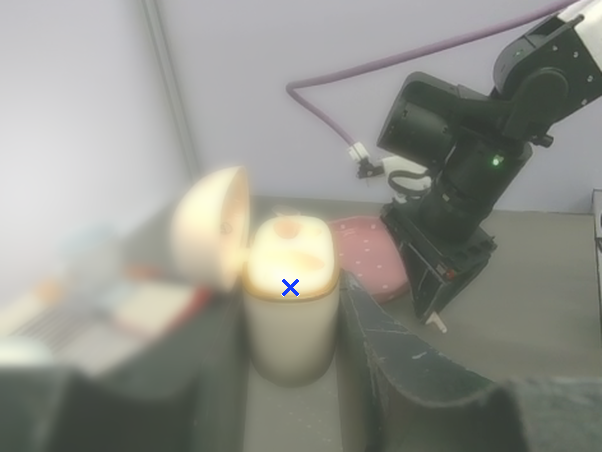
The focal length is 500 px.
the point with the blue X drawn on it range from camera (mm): 108
